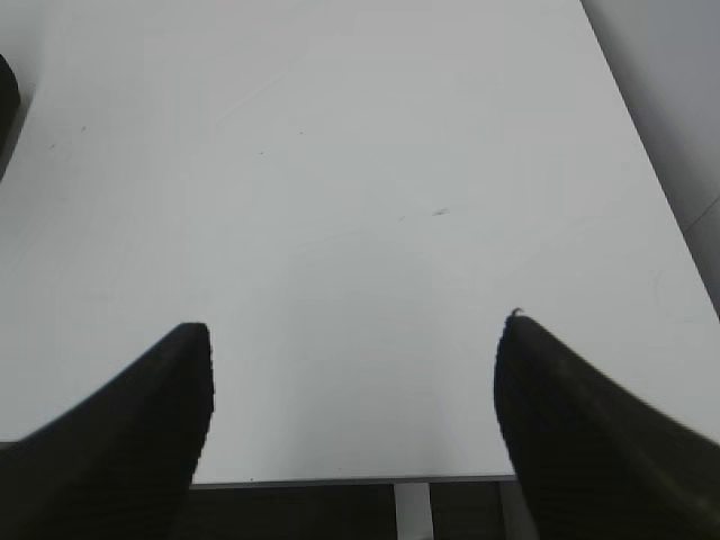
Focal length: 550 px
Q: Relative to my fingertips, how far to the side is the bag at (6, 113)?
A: Roughly 0.250 m left.
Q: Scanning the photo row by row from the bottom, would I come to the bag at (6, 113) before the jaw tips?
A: No.
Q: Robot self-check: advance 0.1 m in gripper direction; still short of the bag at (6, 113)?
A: Yes.
